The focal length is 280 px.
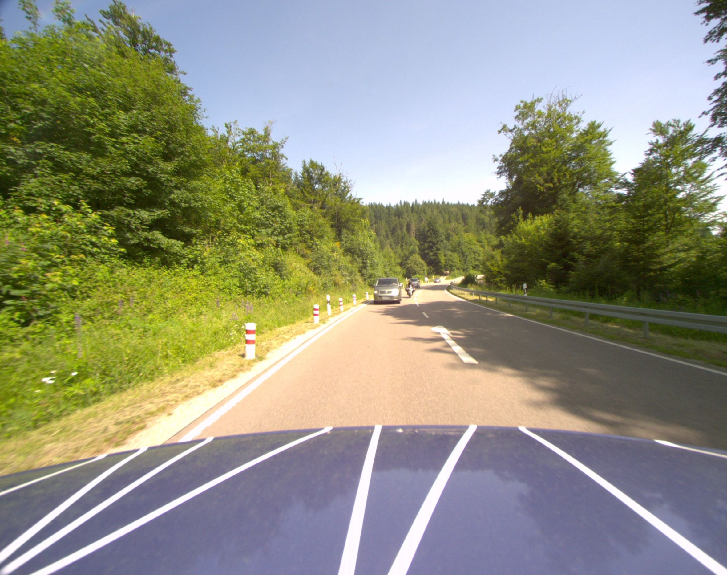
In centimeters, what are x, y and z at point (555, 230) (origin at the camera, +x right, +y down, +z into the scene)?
(1495, -439, 2086)

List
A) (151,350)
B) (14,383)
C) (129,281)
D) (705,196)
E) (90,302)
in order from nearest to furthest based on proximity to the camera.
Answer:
(14,383) → (151,350) → (90,302) → (129,281) → (705,196)

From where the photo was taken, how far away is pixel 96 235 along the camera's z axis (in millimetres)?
9716

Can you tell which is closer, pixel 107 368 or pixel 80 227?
pixel 107 368

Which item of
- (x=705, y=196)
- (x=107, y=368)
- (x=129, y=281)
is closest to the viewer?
(x=107, y=368)

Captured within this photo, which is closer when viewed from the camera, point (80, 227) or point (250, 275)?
point (80, 227)

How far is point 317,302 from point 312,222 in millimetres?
16835

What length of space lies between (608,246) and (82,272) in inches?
1015

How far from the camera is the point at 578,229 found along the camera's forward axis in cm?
1975

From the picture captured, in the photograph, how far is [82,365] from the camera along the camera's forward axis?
5.03 m

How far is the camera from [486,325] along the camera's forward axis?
400 inches

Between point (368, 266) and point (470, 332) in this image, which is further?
point (368, 266)

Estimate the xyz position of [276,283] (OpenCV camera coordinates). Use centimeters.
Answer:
(-535, -25, 1776)

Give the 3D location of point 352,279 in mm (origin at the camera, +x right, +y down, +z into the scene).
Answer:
(-1304, -909, 34475)

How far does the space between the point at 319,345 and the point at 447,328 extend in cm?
479

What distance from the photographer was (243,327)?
969 centimetres

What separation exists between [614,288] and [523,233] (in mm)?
12144

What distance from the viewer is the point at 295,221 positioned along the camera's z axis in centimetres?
2674

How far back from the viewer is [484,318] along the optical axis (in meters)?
12.0

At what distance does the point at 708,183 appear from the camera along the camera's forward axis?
2610cm

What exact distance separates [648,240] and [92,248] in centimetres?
2527

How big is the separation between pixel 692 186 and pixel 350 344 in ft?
142

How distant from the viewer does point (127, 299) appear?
8469mm
